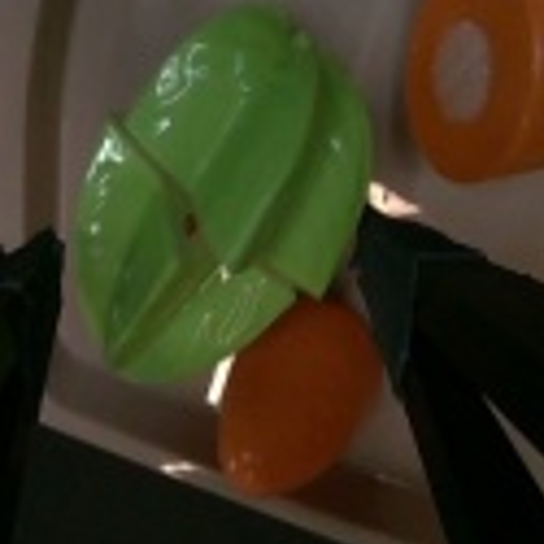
From pixel x=350, y=211, how far is pixel x=63, y=493?
(A) 20.7 cm (B) 6.1 cm (C) 9.2 cm (D) 13.8 cm
D
How far from the camera would you say pixel x=515, y=328 is?
(A) 6.4 cm (B) 9.9 cm
B
Please report the distance between the lens and pixel x=350, y=211.
(A) 27.3 cm (B) 10.0 cm (C) 16.5 cm
C
Give me the depth of pixel x=63, y=493.
(A) 24.1 cm (B) 47.1 cm
A
Looking at this photo, what's the depth of pixel x=389, y=32?
(A) 5.2 cm (B) 17.1 cm (C) 9.4 cm (D) 31.0 cm
B
What's the camera's distance to pixel x=311, y=23?
(A) 60.6 cm (B) 114.1 cm (C) 17.1 cm (D) 32.1 cm
C
Say how far pixel x=515, y=328 is from pixel x=311, y=23.
(A) 9.1 cm (B) 16.5 cm
A
Let me know the depth of pixel x=411, y=176.
(A) 30.4 cm (B) 18.7 cm (C) 11.5 cm (D) 49.4 cm
B
